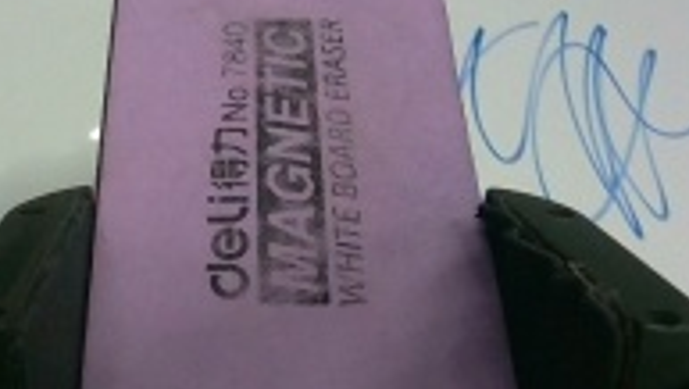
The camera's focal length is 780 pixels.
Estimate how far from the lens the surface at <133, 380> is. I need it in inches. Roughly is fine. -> roughly 3 in
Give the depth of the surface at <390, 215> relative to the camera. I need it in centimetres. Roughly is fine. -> roughly 10 cm
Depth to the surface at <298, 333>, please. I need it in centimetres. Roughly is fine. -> roughly 9 cm
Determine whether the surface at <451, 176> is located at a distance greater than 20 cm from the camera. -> no
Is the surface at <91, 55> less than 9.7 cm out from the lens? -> no
